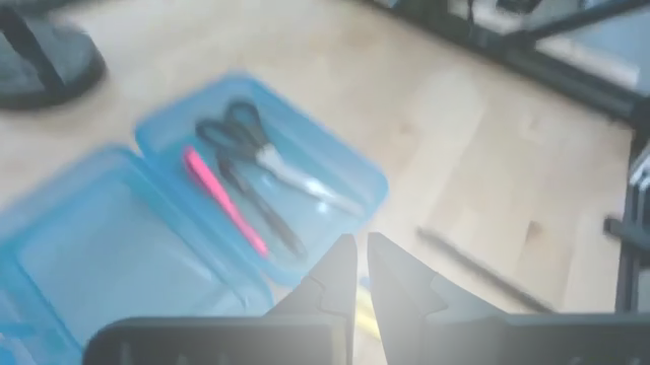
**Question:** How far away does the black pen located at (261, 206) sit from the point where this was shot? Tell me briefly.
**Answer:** About 31.0 centimeters from the camera.

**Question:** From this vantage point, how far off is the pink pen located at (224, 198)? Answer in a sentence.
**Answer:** The camera is 30.2 centimeters from the pink pen located at (224, 198).

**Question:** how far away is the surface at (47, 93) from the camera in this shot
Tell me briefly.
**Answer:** Maybe 33.4 centimeters.

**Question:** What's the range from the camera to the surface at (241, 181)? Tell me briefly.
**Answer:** Looks like 32.0 centimeters.

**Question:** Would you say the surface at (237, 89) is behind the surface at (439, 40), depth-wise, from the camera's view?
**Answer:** nope

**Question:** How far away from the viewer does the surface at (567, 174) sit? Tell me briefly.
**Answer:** Maybe 41.0 centimeters.

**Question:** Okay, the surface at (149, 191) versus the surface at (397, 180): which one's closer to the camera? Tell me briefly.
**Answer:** Looks like the surface at (149, 191).

